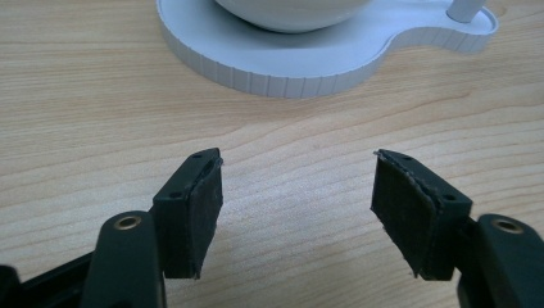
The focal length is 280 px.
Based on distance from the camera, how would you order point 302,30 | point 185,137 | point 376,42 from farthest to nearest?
1. point 376,42
2. point 302,30
3. point 185,137

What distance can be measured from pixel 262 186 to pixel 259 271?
0.124ft

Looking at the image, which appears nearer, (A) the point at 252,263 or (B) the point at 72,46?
(A) the point at 252,263

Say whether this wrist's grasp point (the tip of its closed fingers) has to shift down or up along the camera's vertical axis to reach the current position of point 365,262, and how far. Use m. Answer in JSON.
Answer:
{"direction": "down", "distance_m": 0.039}

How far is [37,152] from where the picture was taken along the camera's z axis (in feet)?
0.424

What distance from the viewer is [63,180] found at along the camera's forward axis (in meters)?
0.123

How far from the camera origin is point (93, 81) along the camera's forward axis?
157 millimetres

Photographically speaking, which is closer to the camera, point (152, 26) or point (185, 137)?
point (185, 137)

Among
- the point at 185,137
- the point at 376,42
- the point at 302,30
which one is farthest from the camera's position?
the point at 376,42

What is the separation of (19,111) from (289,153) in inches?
5.46

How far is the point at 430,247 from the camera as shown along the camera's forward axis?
0.071 metres

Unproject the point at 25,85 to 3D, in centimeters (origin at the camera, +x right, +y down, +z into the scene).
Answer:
(-13.4, -3.7, 15.0)

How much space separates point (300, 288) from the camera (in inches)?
4.32

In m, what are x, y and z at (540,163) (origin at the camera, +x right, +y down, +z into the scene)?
(0.156, 0.005, 0.160)

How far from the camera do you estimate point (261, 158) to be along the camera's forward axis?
0.463 ft

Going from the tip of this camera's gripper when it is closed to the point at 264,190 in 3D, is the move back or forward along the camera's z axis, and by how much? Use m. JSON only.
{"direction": "forward", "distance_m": 0.018}

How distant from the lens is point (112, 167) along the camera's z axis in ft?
0.424

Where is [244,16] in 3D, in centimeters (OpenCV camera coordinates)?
(-1.6, -7.7, 15.5)

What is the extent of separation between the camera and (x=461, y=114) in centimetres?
17.6

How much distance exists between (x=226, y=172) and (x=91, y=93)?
90mm

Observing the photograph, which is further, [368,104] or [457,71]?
[457,71]

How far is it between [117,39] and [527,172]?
260 millimetres

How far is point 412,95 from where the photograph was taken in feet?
0.593

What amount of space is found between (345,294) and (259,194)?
5.5 cm

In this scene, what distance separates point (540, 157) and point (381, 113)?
0.096 metres

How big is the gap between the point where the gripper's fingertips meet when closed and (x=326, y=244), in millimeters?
35

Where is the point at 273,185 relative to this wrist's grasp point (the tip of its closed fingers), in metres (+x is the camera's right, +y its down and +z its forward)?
(-0.009, 0.007, 0.020)
